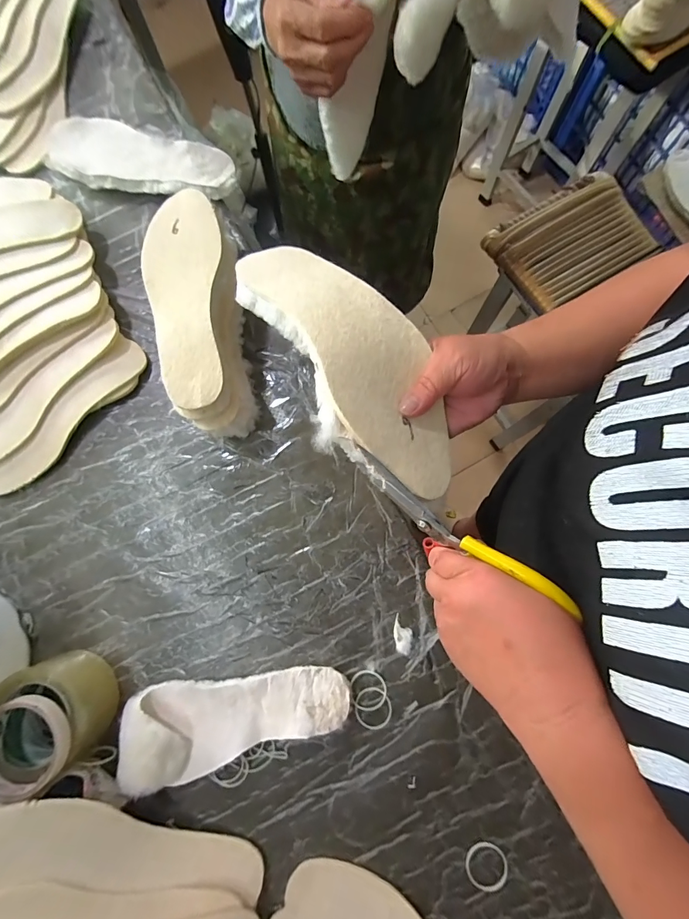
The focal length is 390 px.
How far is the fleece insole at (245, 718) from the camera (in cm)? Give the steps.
Endpoints: (119, 749), (348, 681)
Real size ≈ 25.7 cm
Size in pixels = √((348 - 119)² + (749 - 681)²) = 239 px
Distance = focal length · real size / size in pixels = 390 · 25.7 / 239 = 41.9 cm
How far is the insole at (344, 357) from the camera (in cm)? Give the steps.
Endpoints: (285, 247), (435, 502)
Real size ≈ 22.6 cm
Size in pixels = √((435 - 285)² + (502 - 247)²) = 296 px
Distance = focal length · real size / size in pixels = 390 · 22.6 / 296 = 29.8 cm
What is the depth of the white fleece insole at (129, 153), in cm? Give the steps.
Endpoints: (46, 148), (235, 166)
Real size ≈ 26.6 cm
Size in pixels = √((235 - 46)² + (166 - 148)²) = 190 px
Distance = focal length · real size / size in pixels = 390 · 26.6 / 190 = 54.6 cm
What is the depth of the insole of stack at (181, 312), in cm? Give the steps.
Endpoints: (183, 190), (184, 409)
Real size ≈ 24.9 cm
Size in pixels = √((184 - 183)² + (409 - 190)²) = 219 px
Distance = focal length · real size / size in pixels = 390 · 24.9 / 219 = 44.3 cm
